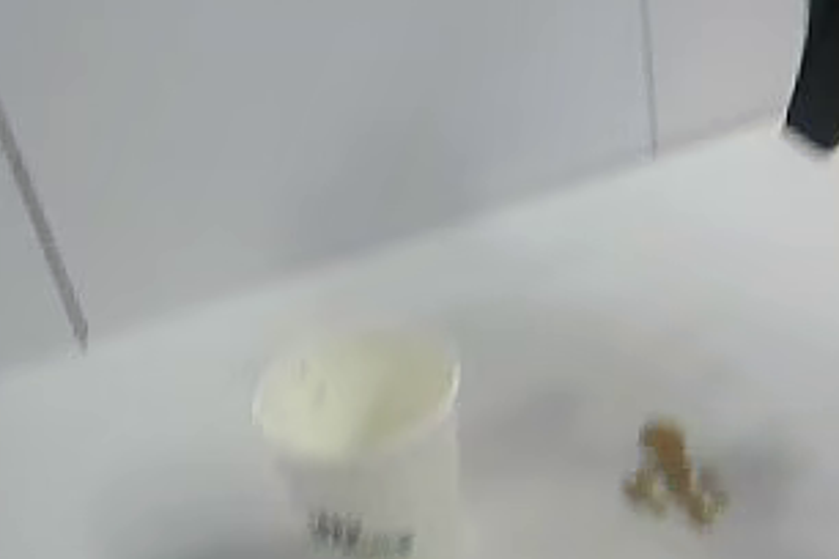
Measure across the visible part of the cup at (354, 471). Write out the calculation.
True size: about 7.2 cm
Opposite edges: (281, 471), (456, 471)
Size in pixels = 456 - 281 = 175 px
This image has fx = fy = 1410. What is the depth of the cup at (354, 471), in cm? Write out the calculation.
Depth = focal length * true size / size in pixels = 1410 * 7.2 / 175 = 58.0 cm
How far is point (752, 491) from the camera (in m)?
0.623
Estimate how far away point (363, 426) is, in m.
0.612
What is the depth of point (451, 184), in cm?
84.3
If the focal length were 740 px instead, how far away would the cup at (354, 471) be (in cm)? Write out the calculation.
Depth = focal length * true size / size in pixels = 740 * 7.2 / 175 = 30.4 cm
